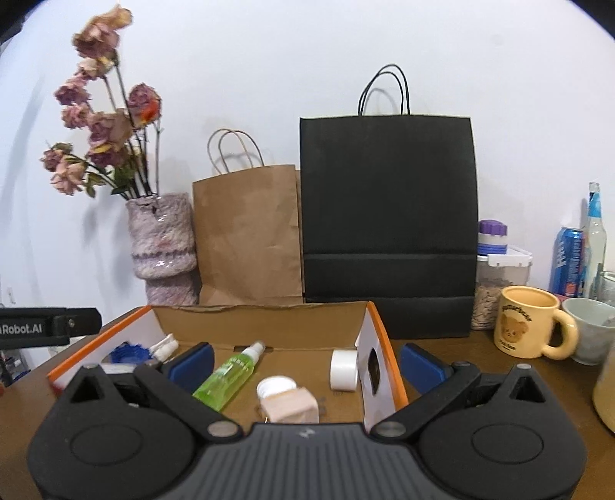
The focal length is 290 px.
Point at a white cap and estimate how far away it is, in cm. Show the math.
Pixel: (344, 369)
Edge pixels: (329, 370), (358, 370)
Size in the image = 358 - 329 = 29 px
Real size ≈ 2.9 cm
Distance = focal length * real size / size in the image = 290 * 2.9 / 29 = 29.0 cm
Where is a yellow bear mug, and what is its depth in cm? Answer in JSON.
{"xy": [527, 327], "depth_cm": 29.2}
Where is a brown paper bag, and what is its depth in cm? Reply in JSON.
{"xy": [247, 235], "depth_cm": 46.9}
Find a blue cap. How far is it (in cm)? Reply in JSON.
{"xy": [128, 352], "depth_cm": 29.3}
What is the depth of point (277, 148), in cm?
48.5
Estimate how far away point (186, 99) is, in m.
0.484
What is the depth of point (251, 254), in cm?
47.1
